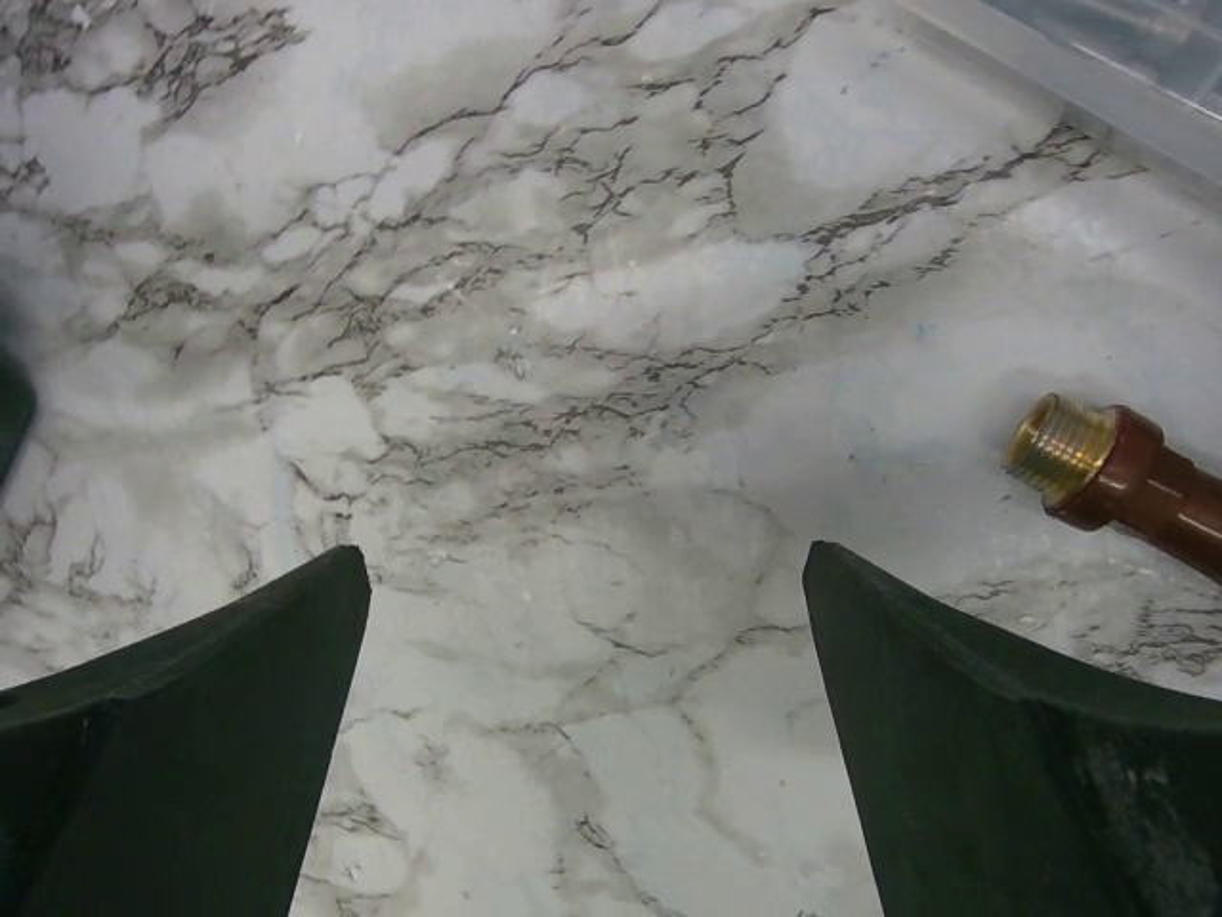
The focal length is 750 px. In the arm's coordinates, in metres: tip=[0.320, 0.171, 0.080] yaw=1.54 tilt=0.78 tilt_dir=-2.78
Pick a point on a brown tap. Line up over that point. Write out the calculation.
Brown tap: pixel (1100, 467)
Spot straight below the gripper: (676, 497)
Offset right in the picture ~ 0.096 m
Offset up in the picture ~ 0.017 m
Picture right, in the arm's axes = (cos(yaw), sin(yaw)) = (cos(1.54), sin(1.54)) = (0.031, 1.000)
Picture up, in the arm's axes = (-sin(yaw), cos(yaw)) = (-1.000, 0.031)
Move = offset right * picture right + offset up * picture up = 0.096 * (0.031, 1.000) + 0.017 * (-1.000, 0.031) = (-0.014, 0.097) m
Goal = tip + move = (0.320, 0.171) + (-0.014, 0.097) = (0.306, 0.268) m
Length of the move = sqrt((-0.014)**2 + 0.097**2) = 0.098 m
Lined up to begin with (within 0.02 m)? 0.098 >= 0.02, so no
